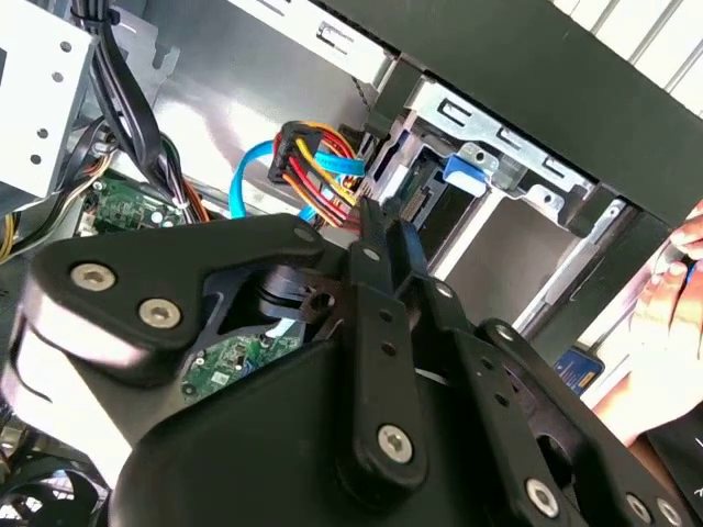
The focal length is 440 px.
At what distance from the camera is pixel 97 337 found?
65mm

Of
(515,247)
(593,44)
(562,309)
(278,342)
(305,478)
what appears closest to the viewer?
(305,478)

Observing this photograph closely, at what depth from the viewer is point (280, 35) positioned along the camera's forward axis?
0.928 feet

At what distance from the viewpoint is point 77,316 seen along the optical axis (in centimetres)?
6.4

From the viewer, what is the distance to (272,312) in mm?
112

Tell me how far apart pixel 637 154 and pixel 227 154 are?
25.2cm

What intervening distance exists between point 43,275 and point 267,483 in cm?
4.6

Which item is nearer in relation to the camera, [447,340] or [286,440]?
[286,440]

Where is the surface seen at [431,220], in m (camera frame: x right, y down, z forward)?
(0.034, -0.017, 0.183)

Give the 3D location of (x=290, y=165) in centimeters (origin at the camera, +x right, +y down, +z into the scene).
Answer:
(-2.3, -3.7, 16.7)

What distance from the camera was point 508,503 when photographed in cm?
6.3

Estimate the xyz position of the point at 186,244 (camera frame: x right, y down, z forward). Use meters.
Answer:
(-0.034, -0.003, 0.089)

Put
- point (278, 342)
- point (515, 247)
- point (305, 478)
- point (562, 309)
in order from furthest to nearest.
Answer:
point (278, 342), point (515, 247), point (562, 309), point (305, 478)

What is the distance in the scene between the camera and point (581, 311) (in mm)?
183

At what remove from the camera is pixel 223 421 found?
0.063 metres

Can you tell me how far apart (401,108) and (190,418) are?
11.9 centimetres

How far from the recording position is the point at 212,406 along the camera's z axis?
0.065 m

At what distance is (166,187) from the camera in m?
0.248

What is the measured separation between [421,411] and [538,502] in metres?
0.021

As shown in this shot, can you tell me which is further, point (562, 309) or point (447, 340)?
point (562, 309)

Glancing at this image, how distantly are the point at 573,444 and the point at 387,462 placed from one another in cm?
5.3

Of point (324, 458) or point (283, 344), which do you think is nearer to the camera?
point (324, 458)

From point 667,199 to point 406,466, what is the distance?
0.529ft
